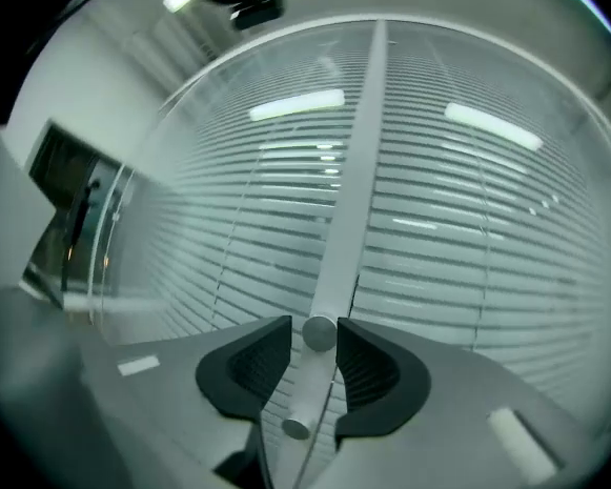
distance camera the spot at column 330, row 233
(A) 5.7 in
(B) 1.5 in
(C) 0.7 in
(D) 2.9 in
A
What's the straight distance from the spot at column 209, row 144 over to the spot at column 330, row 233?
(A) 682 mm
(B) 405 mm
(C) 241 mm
B
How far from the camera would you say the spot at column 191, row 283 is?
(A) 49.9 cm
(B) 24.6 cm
B
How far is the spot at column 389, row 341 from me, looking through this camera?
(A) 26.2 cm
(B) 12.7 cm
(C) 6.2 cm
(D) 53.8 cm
C
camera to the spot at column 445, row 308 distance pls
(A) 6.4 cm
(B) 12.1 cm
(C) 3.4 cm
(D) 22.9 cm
B
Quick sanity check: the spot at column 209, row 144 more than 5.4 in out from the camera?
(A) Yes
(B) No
A
